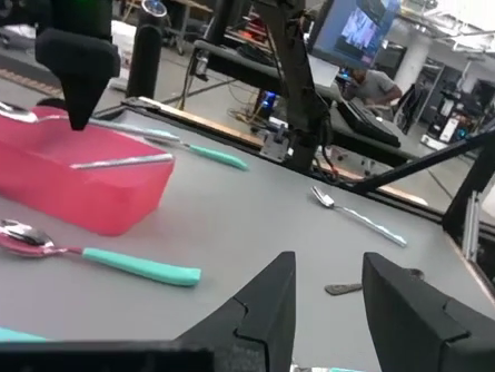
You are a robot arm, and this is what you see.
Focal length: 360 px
from the fingertips, is the dark metal spoon seen at (335, 290) under 80cm away Answer: yes
I'm aiming for the teal-handled spoon seen at (11, 234): left or right from here? Answer: left
